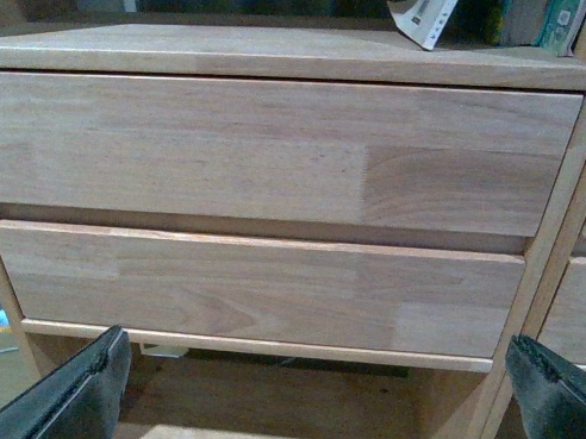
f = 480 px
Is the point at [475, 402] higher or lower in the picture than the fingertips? In the picture, the point at [475, 402] appears lower than the fingertips.
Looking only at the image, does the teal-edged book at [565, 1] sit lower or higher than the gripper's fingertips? The teal-edged book at [565, 1] is higher in the image.
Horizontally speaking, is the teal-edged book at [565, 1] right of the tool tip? Yes.
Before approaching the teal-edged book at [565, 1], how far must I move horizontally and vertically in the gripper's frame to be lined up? It's 24 centimetres to the right and 5 centimetres up in the gripper's frame.
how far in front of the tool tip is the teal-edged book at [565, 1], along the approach Around 37 centimetres to go.
